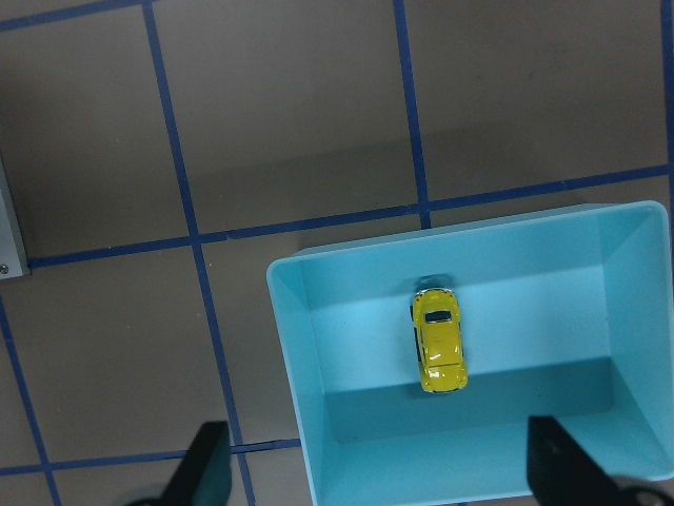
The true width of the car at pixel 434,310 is 4.3 centimetres.
